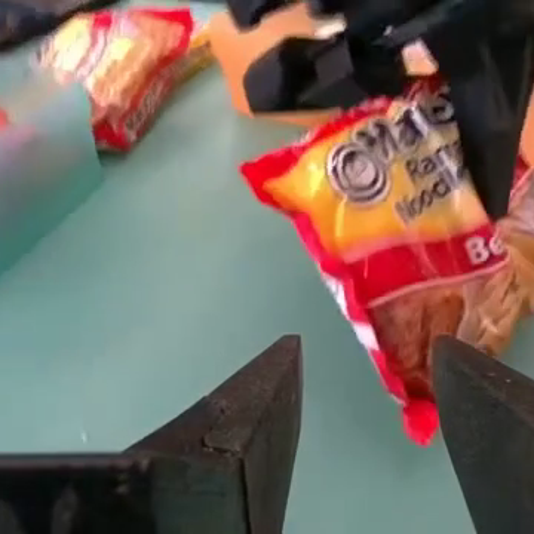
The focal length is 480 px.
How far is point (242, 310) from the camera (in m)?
0.226
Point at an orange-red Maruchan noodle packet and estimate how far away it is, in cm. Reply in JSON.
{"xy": [430, 273], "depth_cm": 15.3}
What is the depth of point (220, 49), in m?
0.338
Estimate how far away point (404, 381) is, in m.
0.146
